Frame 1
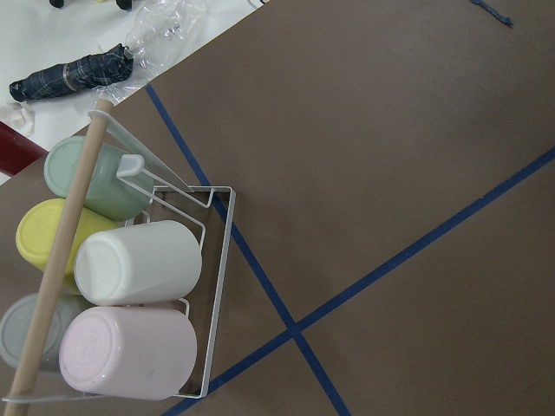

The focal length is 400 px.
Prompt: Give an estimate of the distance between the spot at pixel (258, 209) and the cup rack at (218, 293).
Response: 104 millimeters

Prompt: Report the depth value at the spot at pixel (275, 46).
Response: 542 millimeters

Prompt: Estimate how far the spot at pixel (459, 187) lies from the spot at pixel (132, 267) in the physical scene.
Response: 328 millimeters

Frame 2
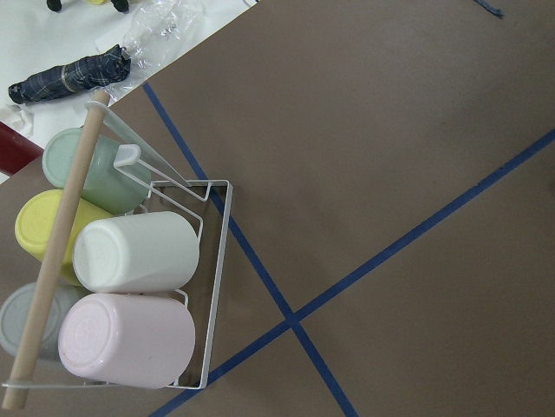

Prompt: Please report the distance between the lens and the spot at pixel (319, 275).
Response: 422 millimeters

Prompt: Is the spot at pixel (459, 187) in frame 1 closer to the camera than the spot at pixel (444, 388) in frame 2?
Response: no

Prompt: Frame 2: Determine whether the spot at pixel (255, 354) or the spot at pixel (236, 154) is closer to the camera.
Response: the spot at pixel (255, 354)

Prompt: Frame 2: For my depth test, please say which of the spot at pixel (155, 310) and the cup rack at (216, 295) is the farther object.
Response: the cup rack at (216, 295)

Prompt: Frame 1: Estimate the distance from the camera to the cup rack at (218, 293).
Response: 442 millimeters

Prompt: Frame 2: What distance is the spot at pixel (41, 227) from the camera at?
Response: 328 millimeters

